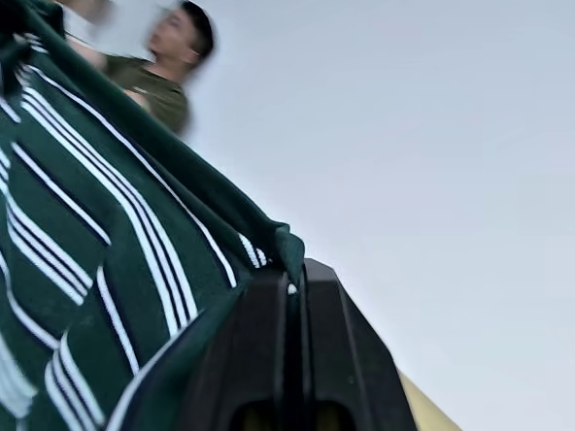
From the camera's point of view, which is nearer: point (x=226, y=234) or point (x=202, y=411)?
=> Point (x=202, y=411) is closer.
Tell me how far into the scene point (x=237, y=210) sits, measured from the camera.
=> The depth is 4.1 in.
Along the viewing direction, how far away is point (x=218, y=217)?
=> Roughly 4.2 in from the viewpoint.
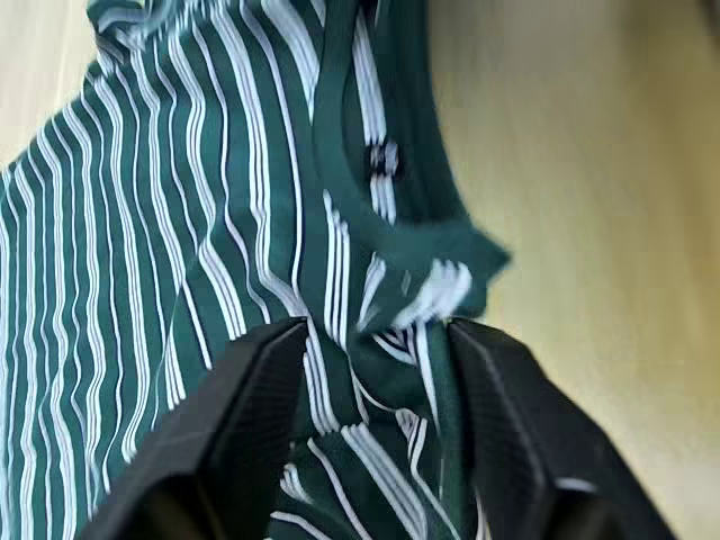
From the camera's point of view, which is nearer: point (x=43, y=259) or point (x=244, y=366)?
=> Point (x=244, y=366) is closer.
Tell me how far into the scene point (x=293, y=42) sits, measured from the camera.
=> The depth is 6.4 in.
Along the viewing direction, how far away is point (x=289, y=358)?
=> Roughly 3.3 in from the viewpoint.
